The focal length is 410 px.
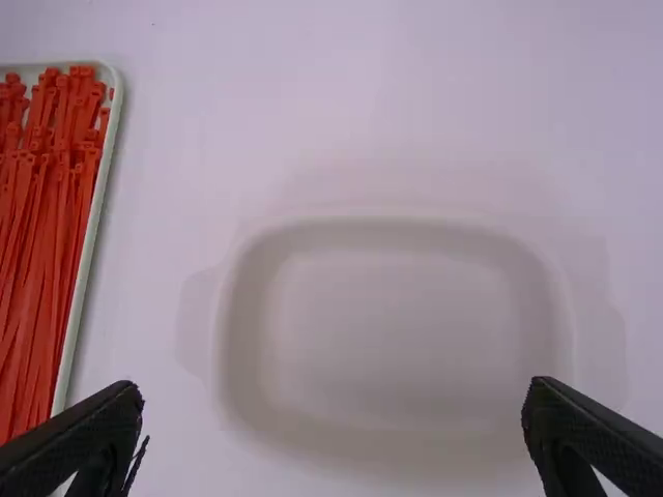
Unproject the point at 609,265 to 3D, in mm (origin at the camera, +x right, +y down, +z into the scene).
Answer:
(167, 7, 243)

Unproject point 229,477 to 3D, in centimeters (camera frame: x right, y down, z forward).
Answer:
(-6.5, 14.2, 25.5)

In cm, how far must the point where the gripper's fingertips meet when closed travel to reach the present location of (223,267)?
16.1

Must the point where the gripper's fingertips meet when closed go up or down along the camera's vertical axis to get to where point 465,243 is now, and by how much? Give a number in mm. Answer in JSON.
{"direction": "up", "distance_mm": 40}

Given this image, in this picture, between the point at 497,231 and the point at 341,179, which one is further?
the point at 341,179

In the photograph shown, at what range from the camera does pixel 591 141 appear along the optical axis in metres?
0.261

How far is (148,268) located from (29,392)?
4.57 inches

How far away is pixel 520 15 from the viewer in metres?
0.288

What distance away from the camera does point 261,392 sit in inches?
10.00

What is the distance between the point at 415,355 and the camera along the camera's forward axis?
24.9 centimetres

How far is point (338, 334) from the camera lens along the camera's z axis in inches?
10.21

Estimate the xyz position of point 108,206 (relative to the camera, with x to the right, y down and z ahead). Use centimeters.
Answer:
(-17.3, -3.6, 31.1)

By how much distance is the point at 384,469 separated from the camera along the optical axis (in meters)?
0.221

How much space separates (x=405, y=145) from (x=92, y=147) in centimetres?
23.5

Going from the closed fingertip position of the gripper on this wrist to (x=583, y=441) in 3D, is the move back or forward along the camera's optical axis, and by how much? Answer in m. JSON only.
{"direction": "back", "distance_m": 0.021}

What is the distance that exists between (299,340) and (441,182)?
140 mm

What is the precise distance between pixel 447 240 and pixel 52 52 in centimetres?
37.5

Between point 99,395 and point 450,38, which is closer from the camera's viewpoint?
point 99,395

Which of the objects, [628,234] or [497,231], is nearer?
[497,231]

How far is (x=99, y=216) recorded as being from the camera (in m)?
0.308

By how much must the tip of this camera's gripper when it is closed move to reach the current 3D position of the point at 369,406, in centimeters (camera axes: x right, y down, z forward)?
(2.1, 5.8, 15.2)

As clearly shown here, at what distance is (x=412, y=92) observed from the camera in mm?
289

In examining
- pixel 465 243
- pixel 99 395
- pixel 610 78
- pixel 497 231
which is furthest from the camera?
pixel 610 78

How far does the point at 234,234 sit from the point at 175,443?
145 mm

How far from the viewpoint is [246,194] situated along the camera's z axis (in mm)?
294

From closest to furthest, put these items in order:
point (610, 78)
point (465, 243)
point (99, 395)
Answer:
1. point (99, 395)
2. point (465, 243)
3. point (610, 78)

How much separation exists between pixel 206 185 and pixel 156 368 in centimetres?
13.4
